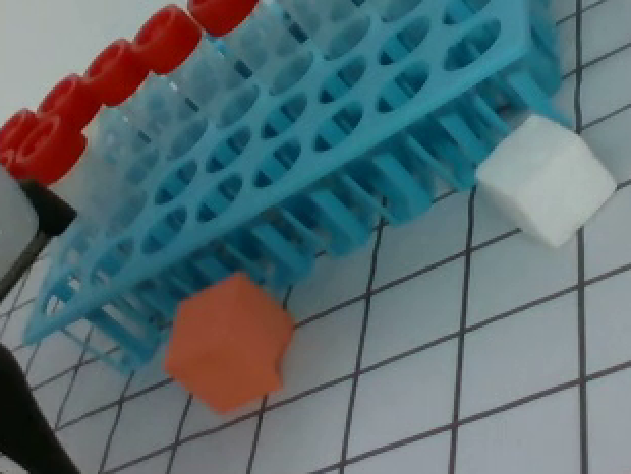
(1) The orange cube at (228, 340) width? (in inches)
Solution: 2.0 inches
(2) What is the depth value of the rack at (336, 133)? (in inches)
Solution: 18.5 inches
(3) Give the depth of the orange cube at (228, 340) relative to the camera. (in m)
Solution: 0.441 metres
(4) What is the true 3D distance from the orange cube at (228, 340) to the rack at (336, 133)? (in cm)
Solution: 8.9 centimetres
